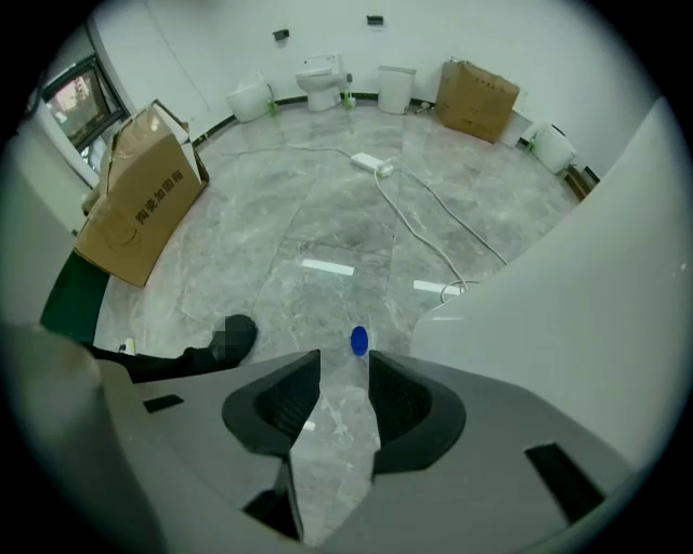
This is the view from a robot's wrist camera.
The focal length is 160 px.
Camera-to-surface at (471, 271) range? (in centimeters) -> 49.9 cm
Checking: how far is the surface at (347, 149) from my camera right now? (in centimeters) -> 85.1 cm
Depth to the surface at (439, 170), please. (in centimeters) -> 74.3 cm
Is the surface at (217, 348) further back in the scene than the surface at (412, 198)? Answer yes or no. -> no
Estimate depth: the surface at (413, 285). (in centimeters) -> 49.3 cm
How far apart are the surface at (319, 203) and the surface at (347, 149) in real space, point to point? (in centimeters) -> 51.2 cm
